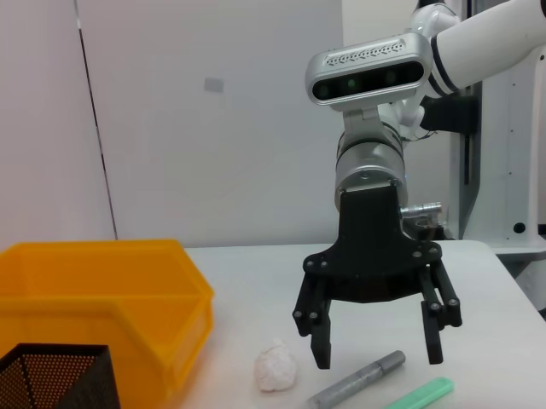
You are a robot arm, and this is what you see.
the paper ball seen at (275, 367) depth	46.5 centimetres.
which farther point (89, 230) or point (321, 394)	Point (89, 230).
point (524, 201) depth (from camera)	198.5 centimetres.
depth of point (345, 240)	37.3 centimetres.
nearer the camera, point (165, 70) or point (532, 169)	Point (165, 70).
